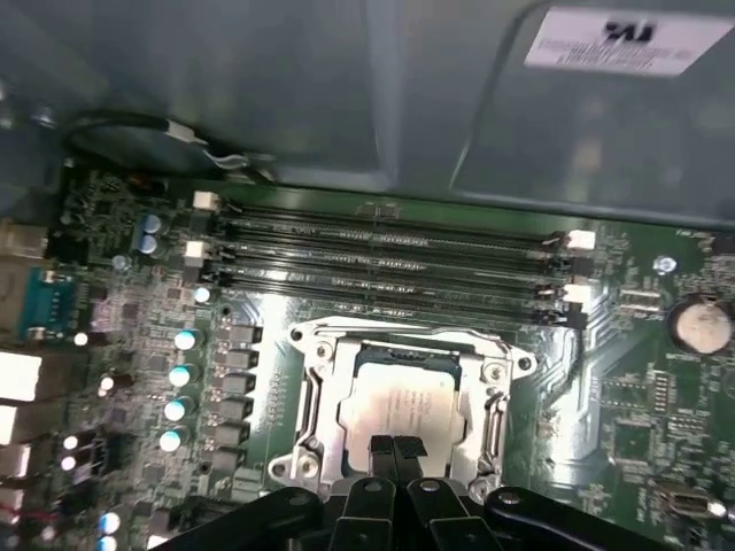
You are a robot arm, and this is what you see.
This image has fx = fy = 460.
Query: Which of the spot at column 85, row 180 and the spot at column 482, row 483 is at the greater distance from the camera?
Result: The spot at column 85, row 180.
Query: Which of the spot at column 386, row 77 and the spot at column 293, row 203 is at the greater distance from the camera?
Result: The spot at column 293, row 203.
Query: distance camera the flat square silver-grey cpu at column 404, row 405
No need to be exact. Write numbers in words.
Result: One hundred eighty-two millimetres.
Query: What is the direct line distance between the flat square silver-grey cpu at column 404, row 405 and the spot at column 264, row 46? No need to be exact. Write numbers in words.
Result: One hundred thirty-six millimetres.
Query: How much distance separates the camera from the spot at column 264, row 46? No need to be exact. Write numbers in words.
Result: One hundred four millimetres.
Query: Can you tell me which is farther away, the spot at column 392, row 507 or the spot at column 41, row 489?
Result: The spot at column 41, row 489.
